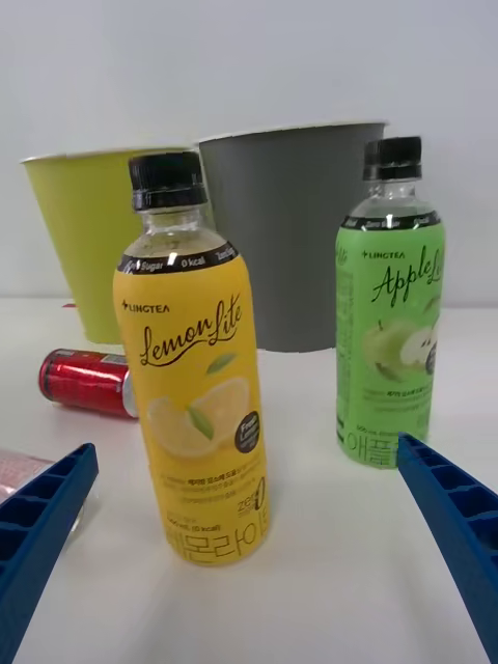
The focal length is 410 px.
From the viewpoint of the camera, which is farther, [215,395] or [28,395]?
[28,395]

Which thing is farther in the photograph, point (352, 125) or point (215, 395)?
point (352, 125)

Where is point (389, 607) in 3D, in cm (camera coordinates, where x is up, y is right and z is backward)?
(-13.0, 6.7, -19.1)

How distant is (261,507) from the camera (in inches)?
8.67

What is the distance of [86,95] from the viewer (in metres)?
0.579

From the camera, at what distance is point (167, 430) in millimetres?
184

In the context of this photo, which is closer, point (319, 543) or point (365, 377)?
point (319, 543)

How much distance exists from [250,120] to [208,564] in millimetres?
509

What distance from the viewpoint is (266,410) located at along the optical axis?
357mm

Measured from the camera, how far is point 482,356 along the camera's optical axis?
41.1 centimetres

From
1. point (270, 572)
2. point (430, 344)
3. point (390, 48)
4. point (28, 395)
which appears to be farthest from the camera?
point (390, 48)

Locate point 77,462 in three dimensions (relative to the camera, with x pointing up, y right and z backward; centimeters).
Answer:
(-4.2, -5.5, -13.1)

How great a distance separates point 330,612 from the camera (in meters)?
0.191

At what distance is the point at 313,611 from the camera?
193mm

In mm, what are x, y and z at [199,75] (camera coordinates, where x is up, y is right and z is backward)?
(335, -62, -524)

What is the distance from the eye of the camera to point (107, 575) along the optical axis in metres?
0.220

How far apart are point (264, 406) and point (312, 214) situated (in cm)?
18.8

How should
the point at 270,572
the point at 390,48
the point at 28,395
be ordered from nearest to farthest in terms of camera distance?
the point at 270,572
the point at 28,395
the point at 390,48

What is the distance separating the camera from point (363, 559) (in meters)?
0.215

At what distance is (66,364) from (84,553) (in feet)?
0.595

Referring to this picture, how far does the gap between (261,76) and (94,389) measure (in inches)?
16.80

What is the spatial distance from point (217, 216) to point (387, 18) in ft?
0.953

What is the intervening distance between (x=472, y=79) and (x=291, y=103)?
0.667 feet
